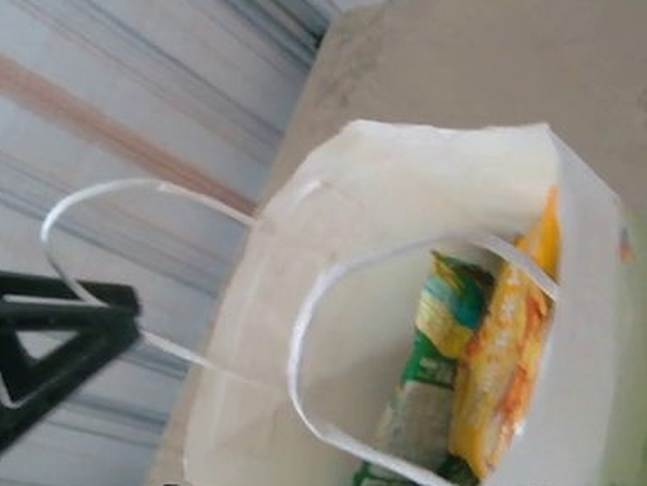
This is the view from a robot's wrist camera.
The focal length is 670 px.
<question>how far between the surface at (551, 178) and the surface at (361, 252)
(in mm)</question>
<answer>123 millimeters.</answer>
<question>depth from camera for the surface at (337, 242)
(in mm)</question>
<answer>362 millimeters.</answer>
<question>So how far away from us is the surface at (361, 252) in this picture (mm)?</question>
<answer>368 millimeters.</answer>
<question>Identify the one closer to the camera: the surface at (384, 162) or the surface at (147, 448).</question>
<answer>The surface at (384, 162).</answer>
